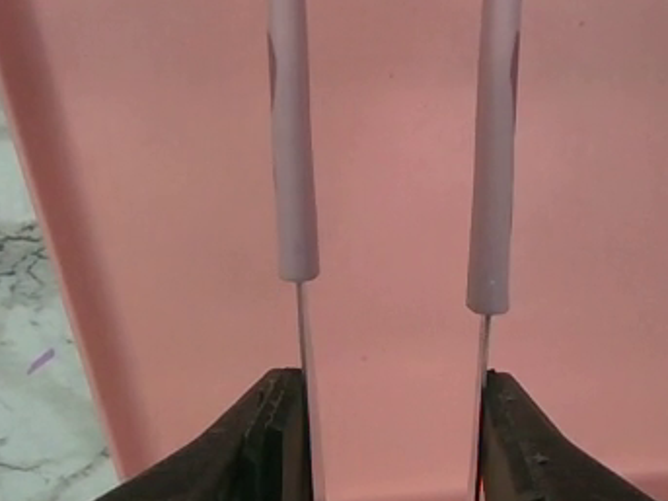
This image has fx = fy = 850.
In this picture, how far from the camera is the spot at <620, 69>? Roughly is fine.
~22 cm
For my depth test, please say which of the spot at <353, 488> and the spot at <561, 94> is the farther object.
the spot at <353, 488>
Which is more close to camera, the spot at <330, 385> or the spot at <189, 36>?
the spot at <189, 36>
Can you tell how far the spot at <585, 28> is from the camera? Roughly is fine.
~21 cm
Camera-to-spot at <295, 310> range? Roughly is fine.
~25 cm
